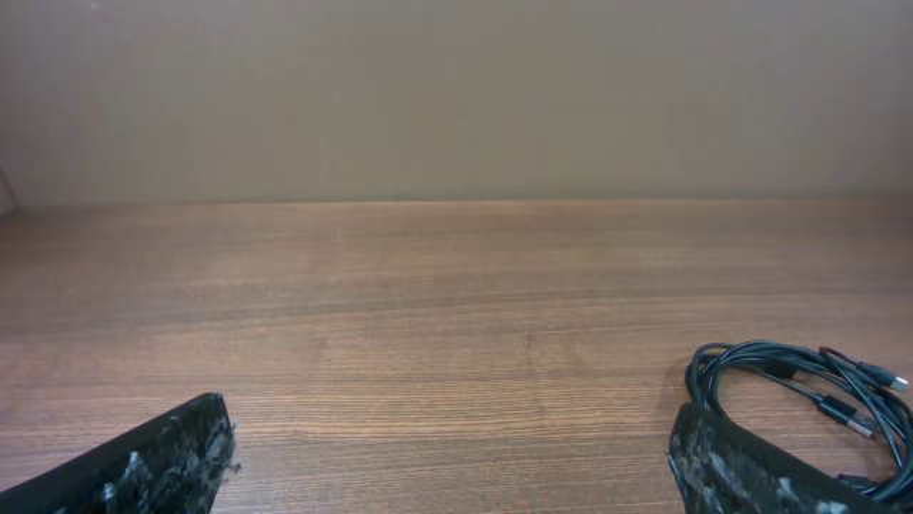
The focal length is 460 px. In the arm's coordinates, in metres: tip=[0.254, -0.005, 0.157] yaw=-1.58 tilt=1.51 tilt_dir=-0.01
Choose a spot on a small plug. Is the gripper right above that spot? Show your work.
Small plug: at (835, 407)
Going straight down, the gripper lands: below the picture
Offset right in the picture ≈ 0.256 m
Offset up in the picture ≈ 0.152 m
Picture right, in the arm's axes = (cos(yaw), sin(yaw)) = (cos(-1.58), sin(-1.58)) = (-0.009, -1.000)
Picture up, in the arm's axes = (-sin(yaw), cos(yaw)) = (1.000, -0.009)
Move = offset right × picture right + offset up × picture up = 0.256 × (-0.009, -1.000) + 0.152 × (1.000, -0.009) = (0.150, -0.257) m
Goal = tip + move = (0.254, -0.005) + (0.150, -0.257) = (0.404, -0.262) m
Distance to move = √(0.150² + (-0.257)²) = 0.298 m
Lined up (within 0.02 m)? 0.298 ≥ 0.02, so no
